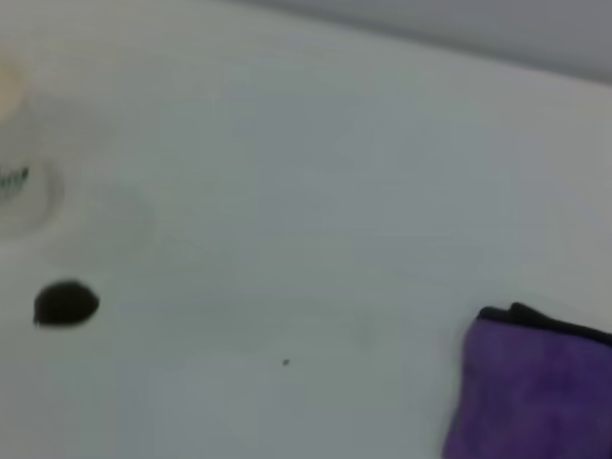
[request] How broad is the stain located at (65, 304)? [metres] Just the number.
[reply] 0.047
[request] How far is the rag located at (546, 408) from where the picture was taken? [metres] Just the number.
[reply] 0.557
